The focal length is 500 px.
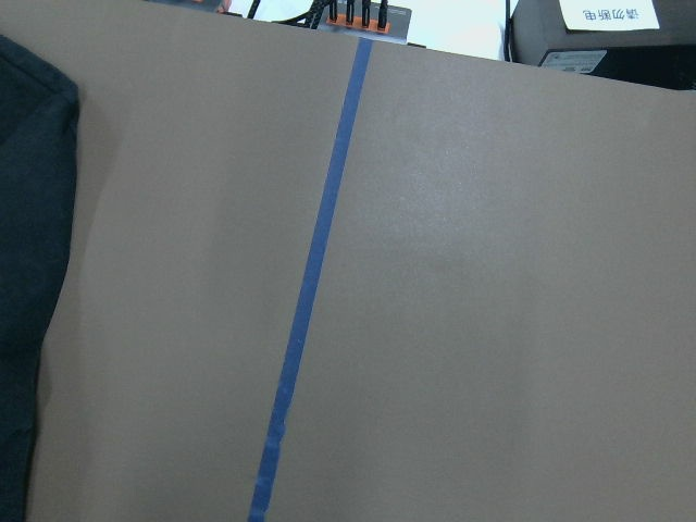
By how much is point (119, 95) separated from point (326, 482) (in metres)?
0.295

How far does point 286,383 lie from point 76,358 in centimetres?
12.9

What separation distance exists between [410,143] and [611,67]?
0.219 m

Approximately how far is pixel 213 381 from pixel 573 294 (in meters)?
0.233

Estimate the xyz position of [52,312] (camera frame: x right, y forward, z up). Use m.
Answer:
(-0.187, 0.316, -0.034)

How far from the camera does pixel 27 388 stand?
295 millimetres

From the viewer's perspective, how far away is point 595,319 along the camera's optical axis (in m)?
0.319

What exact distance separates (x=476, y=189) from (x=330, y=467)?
7.88 inches

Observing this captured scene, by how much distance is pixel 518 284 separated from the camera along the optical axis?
324 millimetres

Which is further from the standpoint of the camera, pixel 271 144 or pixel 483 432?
pixel 271 144

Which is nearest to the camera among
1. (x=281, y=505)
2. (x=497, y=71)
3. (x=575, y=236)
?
(x=281, y=505)

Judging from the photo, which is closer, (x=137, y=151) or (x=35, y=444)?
(x=35, y=444)

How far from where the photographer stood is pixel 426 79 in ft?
1.187

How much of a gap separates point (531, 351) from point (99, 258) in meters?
0.280

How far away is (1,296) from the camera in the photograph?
1.025 ft

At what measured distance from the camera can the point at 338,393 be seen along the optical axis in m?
0.304

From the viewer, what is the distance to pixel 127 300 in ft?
1.039

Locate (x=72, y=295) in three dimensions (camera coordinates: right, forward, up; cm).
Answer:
(-17.5, 31.8, -2.3)

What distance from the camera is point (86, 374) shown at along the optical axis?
305 mm

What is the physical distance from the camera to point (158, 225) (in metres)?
0.330

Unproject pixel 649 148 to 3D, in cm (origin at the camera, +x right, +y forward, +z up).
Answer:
(21.0, 35.1, 7.8)

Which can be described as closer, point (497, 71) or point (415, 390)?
point (415, 390)

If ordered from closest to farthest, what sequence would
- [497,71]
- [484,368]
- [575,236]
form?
[484,368]
[575,236]
[497,71]
